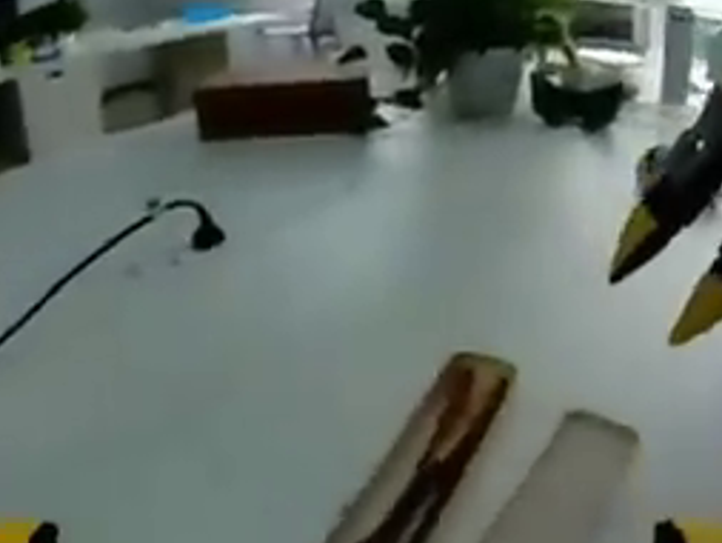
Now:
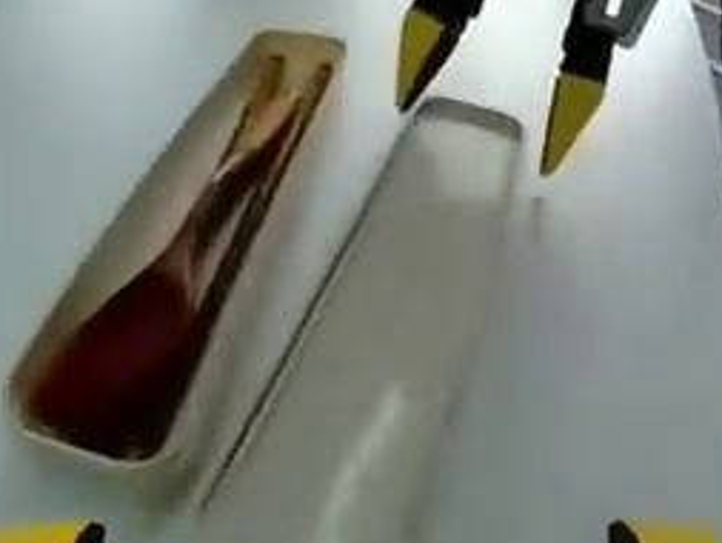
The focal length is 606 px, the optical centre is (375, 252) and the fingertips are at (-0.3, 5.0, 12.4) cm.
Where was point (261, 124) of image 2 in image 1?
[448, 438]
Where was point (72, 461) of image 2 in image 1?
out of view
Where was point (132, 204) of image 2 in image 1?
[365, 492]
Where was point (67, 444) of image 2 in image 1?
out of view
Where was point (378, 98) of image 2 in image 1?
[548, 390]
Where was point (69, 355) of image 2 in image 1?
out of view
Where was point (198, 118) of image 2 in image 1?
[407, 431]
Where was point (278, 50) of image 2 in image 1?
[469, 365]
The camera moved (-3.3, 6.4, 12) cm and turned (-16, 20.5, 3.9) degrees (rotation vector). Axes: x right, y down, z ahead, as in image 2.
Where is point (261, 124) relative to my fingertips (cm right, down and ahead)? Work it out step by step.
Match in image 1: (448, 438)
Lens distortion: too large to triangulate
Depth ≈ 25.2 cm
Right of the camera ≈ -4.9 cm
Down from the camera ≈ -5.5 cm
From the fingertips = (right, down, depth) − fingertips = (-4.9, -5.5, 25.2) − (-0.3, 5.0, 12.4) = (-4.6, -10.5, 12.8) cm
Between the fingers? no
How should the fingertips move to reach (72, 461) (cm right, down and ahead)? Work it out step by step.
Match in image 1: out of view, so can't triangulate
Depth ≈ 13.5 cm
Right of the camera ≈ -7.8 cm
Down from the camera ≈ 5.4 cm
From the fingertips = (right, down, depth) − fingertips = (-7.8, 5.4, 13.5) − (-0.3, 5.0, 12.4) = (-7.5, 0.4, 1.1) cm
Between the fingers? no
